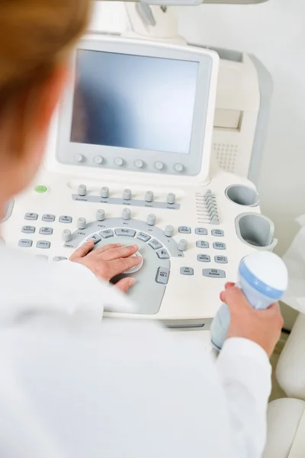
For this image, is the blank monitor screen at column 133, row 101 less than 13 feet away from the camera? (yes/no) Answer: yes
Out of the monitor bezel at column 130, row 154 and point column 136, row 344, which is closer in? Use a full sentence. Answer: The nearer to the camera, of the monitor bezel at column 130, row 154 and point column 136, row 344, is point column 136, row 344.
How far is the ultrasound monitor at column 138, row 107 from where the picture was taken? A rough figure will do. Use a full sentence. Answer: From where the picture was taken, the ultrasound monitor at column 138, row 107 is about 6 feet away.
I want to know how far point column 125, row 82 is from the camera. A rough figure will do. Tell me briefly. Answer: Point column 125, row 82 is at a depth of 6 feet.
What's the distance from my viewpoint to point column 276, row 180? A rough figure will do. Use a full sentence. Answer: Point column 276, row 180 has a depth from the camera of 7 feet.
